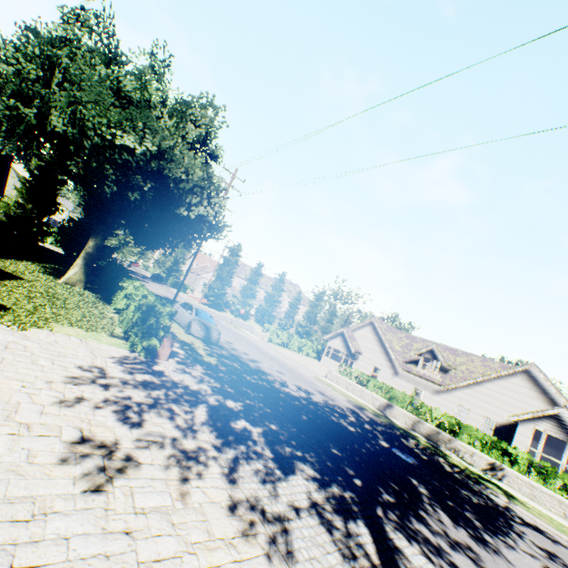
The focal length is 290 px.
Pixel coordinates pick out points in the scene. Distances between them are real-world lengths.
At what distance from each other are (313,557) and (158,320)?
8007 millimetres

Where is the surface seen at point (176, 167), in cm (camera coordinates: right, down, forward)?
(-539, -583, 1456)

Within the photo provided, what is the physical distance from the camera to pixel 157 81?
17.0 meters

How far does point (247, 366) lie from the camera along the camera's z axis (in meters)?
15.6

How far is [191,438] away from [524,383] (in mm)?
27088

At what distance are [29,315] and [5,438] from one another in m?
6.53

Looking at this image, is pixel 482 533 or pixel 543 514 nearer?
pixel 482 533

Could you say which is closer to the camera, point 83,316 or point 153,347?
point 153,347

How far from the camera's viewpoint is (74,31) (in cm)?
1226

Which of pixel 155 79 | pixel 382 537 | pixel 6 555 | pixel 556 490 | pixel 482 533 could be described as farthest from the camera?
pixel 155 79

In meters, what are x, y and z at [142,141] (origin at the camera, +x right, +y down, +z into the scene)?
(-5.76, -5.82, 11.86)

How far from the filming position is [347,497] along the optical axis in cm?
628

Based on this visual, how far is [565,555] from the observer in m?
8.59

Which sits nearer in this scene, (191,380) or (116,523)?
(116,523)

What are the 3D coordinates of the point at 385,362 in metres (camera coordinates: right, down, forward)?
(11.11, 8.66, 31.90)

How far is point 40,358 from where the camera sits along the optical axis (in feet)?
21.5

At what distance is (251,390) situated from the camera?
36.8ft

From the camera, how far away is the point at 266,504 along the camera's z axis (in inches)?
195

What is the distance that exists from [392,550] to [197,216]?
1613 cm

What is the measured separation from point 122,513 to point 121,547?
0.48 metres

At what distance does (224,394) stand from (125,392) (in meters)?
3.34

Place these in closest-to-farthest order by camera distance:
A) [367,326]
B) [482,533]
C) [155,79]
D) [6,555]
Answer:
[6,555] < [482,533] < [155,79] < [367,326]

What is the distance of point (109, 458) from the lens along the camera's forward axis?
4409mm
